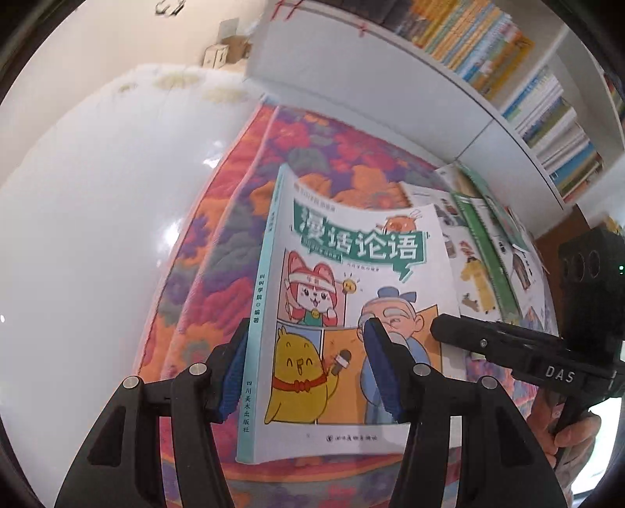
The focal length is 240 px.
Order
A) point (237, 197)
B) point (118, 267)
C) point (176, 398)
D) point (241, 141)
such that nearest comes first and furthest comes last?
point (176, 398), point (118, 267), point (237, 197), point (241, 141)

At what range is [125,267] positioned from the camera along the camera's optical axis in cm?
13.8

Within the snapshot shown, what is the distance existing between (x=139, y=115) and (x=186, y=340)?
0.977ft

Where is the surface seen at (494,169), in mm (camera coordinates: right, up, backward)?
(460, 230, -438)

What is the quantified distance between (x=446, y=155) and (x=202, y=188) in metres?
0.512

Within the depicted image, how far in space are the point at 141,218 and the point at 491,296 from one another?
40.6 cm

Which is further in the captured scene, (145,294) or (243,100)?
(243,100)

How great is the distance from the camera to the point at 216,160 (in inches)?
8.39

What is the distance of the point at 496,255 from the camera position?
0.980 feet

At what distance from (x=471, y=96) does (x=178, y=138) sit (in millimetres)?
515

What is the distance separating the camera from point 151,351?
0.119 meters

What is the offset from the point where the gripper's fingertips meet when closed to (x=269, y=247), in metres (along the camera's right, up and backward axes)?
(-0.024, 0.043, -0.012)

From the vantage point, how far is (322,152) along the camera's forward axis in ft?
0.857

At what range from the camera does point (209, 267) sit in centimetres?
15.6

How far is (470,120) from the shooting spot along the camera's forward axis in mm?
358

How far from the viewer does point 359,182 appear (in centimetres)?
25.7

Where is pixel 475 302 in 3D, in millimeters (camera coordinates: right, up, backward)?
(197, -49, -235)

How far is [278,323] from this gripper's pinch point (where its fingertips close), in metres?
0.017

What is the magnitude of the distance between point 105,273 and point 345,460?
0.212 metres

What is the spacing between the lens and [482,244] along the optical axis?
29.1 cm

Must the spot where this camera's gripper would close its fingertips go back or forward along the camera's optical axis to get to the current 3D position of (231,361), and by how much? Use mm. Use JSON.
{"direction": "back", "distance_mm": 50}

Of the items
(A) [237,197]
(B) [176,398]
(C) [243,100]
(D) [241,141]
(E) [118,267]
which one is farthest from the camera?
(C) [243,100]

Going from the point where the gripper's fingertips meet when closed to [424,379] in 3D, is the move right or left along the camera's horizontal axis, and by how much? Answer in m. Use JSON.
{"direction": "right", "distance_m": 0.038}

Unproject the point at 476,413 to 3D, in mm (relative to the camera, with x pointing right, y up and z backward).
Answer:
(52, -48, -50)

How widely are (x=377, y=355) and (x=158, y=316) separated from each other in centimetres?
13.5

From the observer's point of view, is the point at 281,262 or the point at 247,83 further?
the point at 247,83

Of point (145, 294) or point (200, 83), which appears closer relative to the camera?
point (145, 294)
